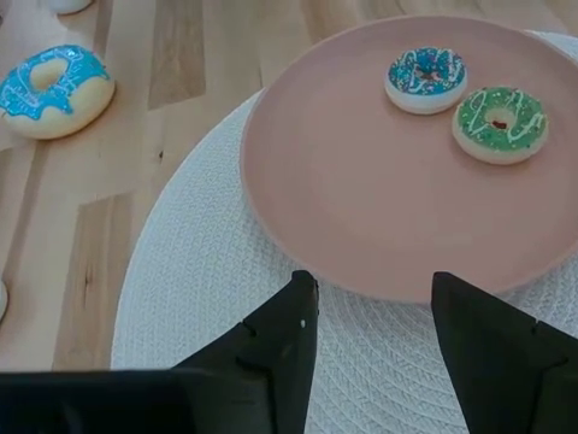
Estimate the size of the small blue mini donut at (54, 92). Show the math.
True span ~ 7.7 cm
Opposite edges: (8, 123), (101, 63)
Span in pixels = sqrt((101 - 8)**2 + (123 - 63)**2) = 111 px
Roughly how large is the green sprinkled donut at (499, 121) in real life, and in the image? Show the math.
True span ~ 4.8 cm
Opposite edges: (453, 125), (547, 125)
Span in pixels = 547 - 453 = 94 px
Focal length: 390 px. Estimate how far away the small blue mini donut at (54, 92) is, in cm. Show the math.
Distance from the camera = focal length * true span / span in pixels = 390 * 7.7 / 111 = 27.1 cm
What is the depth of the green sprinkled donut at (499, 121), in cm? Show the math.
Distance from the camera = focal length * true span / span in pixels = 390 * 4.8 / 94 = 19.9 cm
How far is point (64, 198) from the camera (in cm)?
25.9
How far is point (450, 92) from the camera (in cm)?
22.6
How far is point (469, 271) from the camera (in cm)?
18.3
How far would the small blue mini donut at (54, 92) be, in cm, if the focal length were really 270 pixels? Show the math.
Distance from the camera = focal length * true span / span in pixels = 270 * 7.7 / 111 = 18.7 cm
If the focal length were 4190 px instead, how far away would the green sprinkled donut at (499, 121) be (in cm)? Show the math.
Distance from the camera = focal length * true span / span in pixels = 4190 * 4.8 / 94 = 214.0 cm
